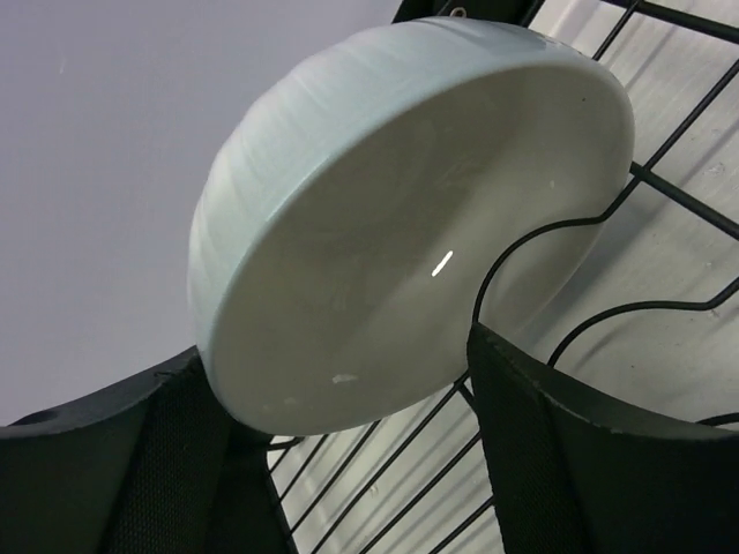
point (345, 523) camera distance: 229 mm
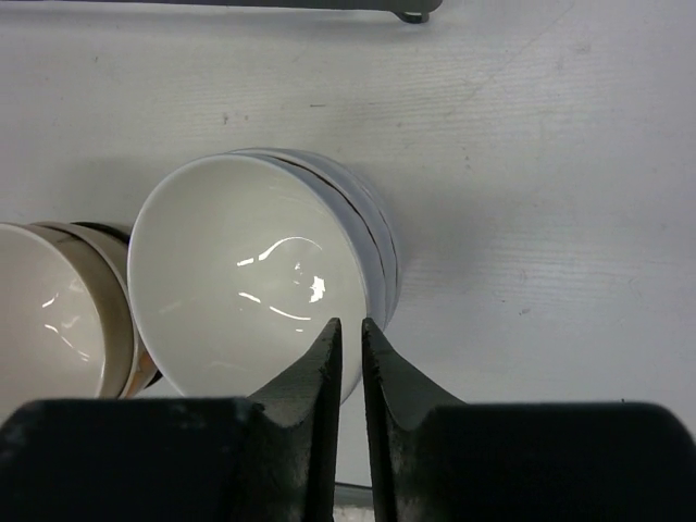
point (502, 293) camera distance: 264 mm
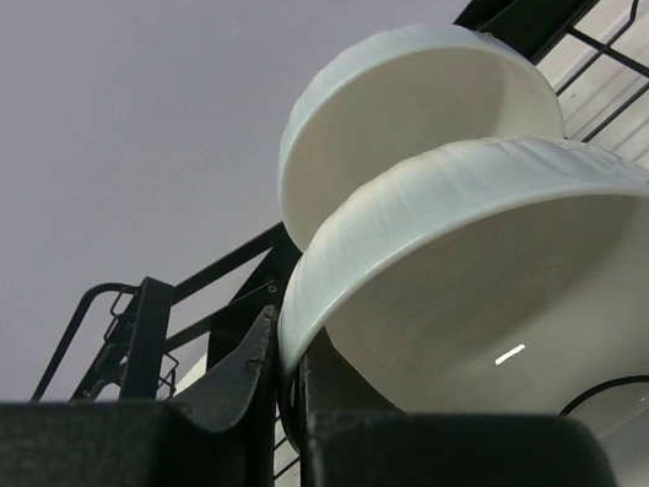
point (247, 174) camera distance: 390 mm
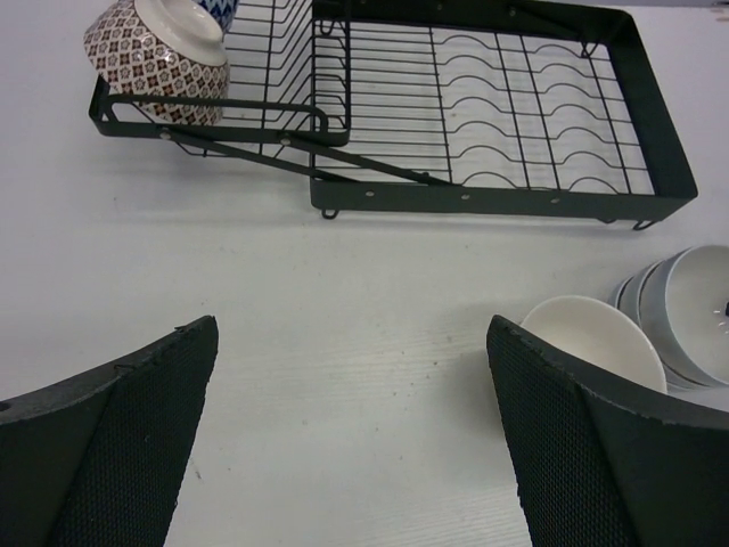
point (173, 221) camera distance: 456 mm
